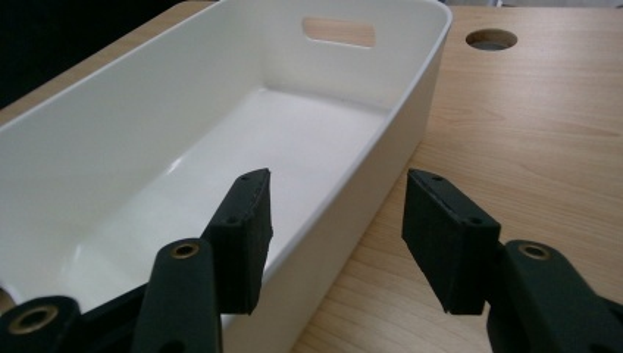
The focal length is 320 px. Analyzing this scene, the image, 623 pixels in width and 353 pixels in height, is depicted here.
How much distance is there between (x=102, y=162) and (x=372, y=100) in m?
0.22

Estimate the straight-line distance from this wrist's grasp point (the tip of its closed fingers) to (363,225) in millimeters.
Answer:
85

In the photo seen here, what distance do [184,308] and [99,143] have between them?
0.23 m

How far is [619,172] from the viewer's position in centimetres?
20.7

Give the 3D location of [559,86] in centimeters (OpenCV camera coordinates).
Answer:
(21.4, -7.8, 27.3)

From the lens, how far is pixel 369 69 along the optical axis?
0.27m

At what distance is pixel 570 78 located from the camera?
0.28 m

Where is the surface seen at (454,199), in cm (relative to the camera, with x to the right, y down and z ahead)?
(3.7, 0.6, 8.1)

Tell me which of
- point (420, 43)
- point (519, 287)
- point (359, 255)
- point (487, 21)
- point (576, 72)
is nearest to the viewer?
point (519, 287)

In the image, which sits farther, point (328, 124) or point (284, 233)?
point (328, 124)

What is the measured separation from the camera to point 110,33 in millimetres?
627

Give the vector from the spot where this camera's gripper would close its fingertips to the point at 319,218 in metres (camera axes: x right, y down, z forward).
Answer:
(-0.006, 0.008, 0.000)

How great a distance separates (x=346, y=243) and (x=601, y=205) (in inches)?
6.40

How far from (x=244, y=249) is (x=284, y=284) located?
0.03 m

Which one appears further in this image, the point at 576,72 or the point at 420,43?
the point at 576,72

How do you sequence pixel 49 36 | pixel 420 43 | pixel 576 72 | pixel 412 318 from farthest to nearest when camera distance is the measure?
pixel 49 36
pixel 576 72
pixel 420 43
pixel 412 318

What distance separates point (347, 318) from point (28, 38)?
741 mm

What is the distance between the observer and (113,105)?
0.761ft

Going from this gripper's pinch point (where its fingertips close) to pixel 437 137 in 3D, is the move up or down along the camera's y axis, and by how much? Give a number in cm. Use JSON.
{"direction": "up", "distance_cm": 3.7}

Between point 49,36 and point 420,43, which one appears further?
point 49,36

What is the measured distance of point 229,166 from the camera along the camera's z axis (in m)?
0.27

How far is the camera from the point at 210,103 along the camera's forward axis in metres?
0.30

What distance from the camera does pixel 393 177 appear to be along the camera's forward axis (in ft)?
0.69

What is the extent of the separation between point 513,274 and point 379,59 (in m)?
0.23

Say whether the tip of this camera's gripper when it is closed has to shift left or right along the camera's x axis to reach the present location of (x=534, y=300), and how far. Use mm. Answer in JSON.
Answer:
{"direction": "right", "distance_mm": 30}

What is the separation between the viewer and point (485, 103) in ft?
0.90

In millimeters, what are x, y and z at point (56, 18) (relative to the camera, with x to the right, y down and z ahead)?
(-463, -287, 578)
